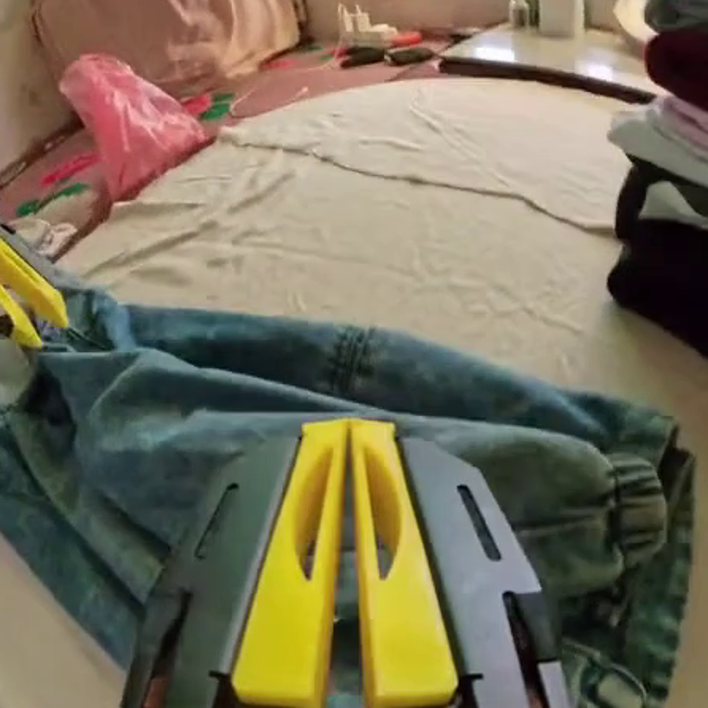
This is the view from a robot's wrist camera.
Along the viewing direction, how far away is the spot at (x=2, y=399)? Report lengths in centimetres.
41.0
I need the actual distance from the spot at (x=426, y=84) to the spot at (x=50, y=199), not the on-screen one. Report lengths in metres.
1.110
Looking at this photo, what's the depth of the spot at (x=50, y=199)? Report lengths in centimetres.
114.8
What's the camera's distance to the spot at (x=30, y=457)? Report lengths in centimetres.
33.3
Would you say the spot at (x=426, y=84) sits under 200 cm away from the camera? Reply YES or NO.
YES.
